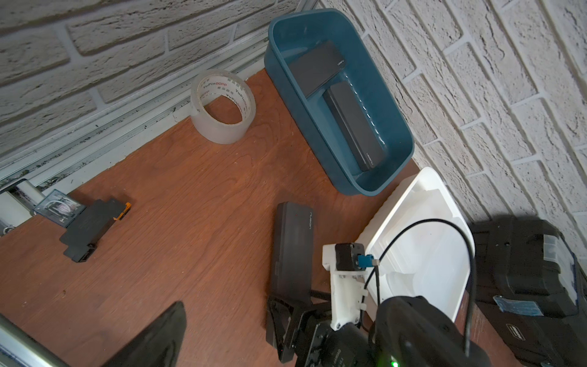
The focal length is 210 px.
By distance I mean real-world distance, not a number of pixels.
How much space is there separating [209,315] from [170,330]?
254mm

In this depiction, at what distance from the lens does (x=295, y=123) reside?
0.431 metres

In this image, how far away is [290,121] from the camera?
427 millimetres

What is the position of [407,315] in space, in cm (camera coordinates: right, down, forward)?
(4.7, 4.7, 8.1)

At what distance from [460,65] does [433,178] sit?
235mm

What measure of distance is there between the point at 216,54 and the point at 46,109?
264 mm

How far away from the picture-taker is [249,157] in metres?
0.370

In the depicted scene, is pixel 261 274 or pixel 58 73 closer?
pixel 58 73

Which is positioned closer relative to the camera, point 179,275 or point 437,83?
point 179,275

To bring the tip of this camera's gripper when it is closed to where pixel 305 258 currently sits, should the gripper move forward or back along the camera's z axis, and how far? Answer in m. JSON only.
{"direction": "forward", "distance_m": 0.247}

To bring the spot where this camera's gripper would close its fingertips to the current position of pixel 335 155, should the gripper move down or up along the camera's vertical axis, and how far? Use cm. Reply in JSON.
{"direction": "up", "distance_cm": 10.6}

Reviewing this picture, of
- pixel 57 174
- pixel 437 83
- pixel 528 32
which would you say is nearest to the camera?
pixel 57 174

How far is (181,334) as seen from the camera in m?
0.089

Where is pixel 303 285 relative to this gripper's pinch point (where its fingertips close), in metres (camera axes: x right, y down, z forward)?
(0.023, 0.094, 0.235)

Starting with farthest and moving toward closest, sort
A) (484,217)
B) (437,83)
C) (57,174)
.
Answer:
(484,217)
(437,83)
(57,174)

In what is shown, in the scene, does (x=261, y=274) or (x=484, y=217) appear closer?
(x=261, y=274)

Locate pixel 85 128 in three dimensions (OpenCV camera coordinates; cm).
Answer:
(-28.5, -8.0, 28.7)

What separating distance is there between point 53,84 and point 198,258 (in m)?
0.248

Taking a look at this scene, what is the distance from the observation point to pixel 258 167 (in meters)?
0.374

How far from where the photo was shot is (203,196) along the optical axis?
32.4cm

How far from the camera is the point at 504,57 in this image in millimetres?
404

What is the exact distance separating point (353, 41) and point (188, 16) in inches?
14.18

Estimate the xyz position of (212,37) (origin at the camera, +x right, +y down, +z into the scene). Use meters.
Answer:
(-0.133, -0.247, 0.357)

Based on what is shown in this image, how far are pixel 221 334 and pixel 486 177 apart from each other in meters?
0.723

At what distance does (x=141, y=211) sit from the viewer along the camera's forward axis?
0.284m

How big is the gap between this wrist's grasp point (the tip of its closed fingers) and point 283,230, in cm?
24.2

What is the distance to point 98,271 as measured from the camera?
0.253 metres
